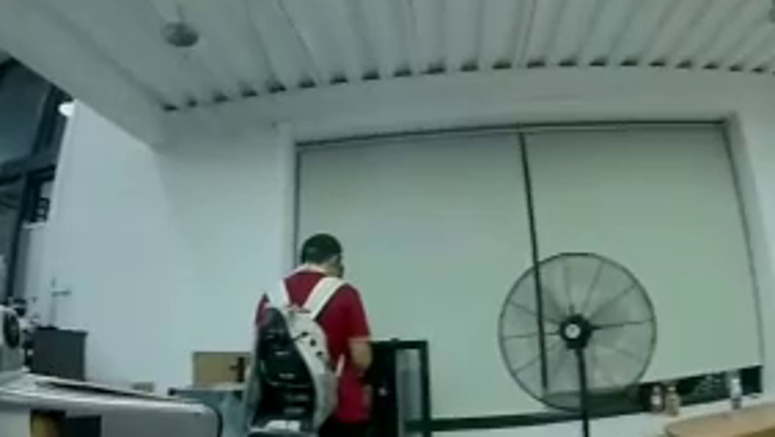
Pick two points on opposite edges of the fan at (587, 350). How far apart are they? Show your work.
Physical size ≈ 76.5 cm
Edge pixels: (508, 297), (636, 383)
Size in the image = √((636 - 508)² + (383 - 297)²) = 154 px
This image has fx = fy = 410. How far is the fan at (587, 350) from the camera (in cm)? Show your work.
Depth = focal length × physical size / size in the image = 410 × 76.5 / 154 = 203.7 cm
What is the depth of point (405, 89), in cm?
285.0
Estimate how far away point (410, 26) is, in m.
2.32
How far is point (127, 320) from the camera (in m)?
2.72
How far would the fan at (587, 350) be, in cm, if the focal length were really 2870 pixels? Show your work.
Depth = focal length × physical size / size in the image = 2870 × 76.5 / 154 = 1425.7 cm
